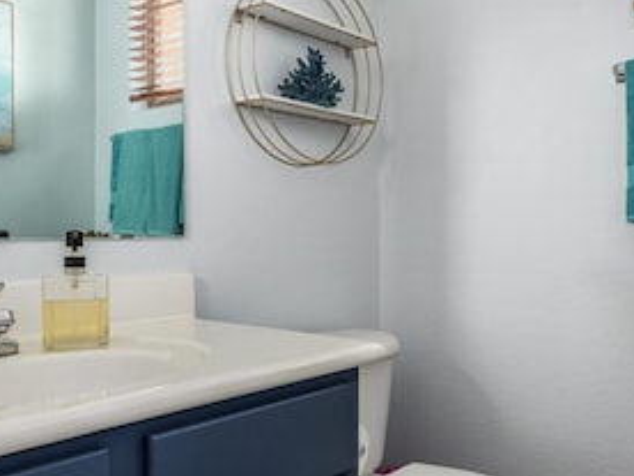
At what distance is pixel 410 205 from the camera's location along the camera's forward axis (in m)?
2.09

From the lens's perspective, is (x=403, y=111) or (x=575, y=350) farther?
(x=403, y=111)

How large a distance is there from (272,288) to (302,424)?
767 millimetres

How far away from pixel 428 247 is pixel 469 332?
270mm

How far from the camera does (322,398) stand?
3.66ft

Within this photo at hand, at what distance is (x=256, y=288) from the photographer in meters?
1.78

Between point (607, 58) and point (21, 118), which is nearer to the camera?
point (21, 118)

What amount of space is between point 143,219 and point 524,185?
960 millimetres

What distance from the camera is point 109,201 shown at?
1.48 m

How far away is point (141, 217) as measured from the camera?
60.3 inches

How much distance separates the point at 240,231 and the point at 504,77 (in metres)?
0.81

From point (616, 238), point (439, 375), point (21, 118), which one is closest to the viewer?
point (21, 118)

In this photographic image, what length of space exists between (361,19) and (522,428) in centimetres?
123

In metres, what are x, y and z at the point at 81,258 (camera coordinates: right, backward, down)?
(-0.40, -1.28, 0.03)

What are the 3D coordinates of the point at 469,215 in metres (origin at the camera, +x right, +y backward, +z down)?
(0.43, -1.95, -0.06)

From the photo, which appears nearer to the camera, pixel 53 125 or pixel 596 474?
pixel 53 125

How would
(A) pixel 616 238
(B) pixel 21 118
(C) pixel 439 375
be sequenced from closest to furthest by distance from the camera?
1. (B) pixel 21 118
2. (A) pixel 616 238
3. (C) pixel 439 375

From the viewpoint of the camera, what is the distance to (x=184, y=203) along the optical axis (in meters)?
1.62

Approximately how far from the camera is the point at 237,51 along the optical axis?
1.72 metres

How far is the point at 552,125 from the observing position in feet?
5.87

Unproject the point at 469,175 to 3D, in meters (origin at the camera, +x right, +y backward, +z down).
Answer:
(0.43, -1.95, -0.17)

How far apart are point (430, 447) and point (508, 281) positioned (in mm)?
549

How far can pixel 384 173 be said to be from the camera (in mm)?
2144
